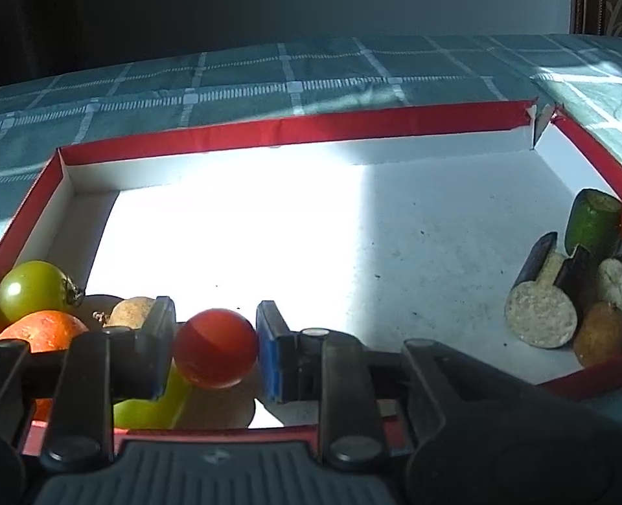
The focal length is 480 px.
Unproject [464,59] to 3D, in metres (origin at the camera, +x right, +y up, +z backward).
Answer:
(0.170, 0.196, -0.466)

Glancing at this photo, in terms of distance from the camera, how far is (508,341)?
18.9 cm

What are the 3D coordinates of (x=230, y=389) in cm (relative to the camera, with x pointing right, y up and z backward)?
(-2.8, -5.1, -17.3)

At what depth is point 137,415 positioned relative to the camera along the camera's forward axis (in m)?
0.130

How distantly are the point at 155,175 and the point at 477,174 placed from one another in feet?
0.643

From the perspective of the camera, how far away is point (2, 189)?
28.9 cm

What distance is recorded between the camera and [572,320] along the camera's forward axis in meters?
0.166

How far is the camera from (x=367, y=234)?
9.58 inches

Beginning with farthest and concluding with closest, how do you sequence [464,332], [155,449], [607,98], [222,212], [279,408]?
[607,98], [222,212], [464,332], [279,408], [155,449]

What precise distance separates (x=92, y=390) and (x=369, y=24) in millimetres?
1084

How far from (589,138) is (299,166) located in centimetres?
18.4

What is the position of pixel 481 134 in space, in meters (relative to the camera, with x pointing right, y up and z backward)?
(0.113, 0.072, -0.294)

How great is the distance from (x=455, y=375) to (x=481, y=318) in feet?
0.396

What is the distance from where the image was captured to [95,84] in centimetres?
45.6

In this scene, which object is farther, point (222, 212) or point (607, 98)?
point (607, 98)

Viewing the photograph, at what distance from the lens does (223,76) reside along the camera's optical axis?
444mm

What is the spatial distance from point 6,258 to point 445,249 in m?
0.210

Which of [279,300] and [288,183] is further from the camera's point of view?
[288,183]

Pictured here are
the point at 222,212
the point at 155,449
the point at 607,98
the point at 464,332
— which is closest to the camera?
the point at 155,449

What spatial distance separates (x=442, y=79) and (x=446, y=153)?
0.495ft

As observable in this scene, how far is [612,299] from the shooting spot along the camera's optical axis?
0.586 feet

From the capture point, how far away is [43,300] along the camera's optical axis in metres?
0.169

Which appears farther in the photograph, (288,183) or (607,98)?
(607,98)
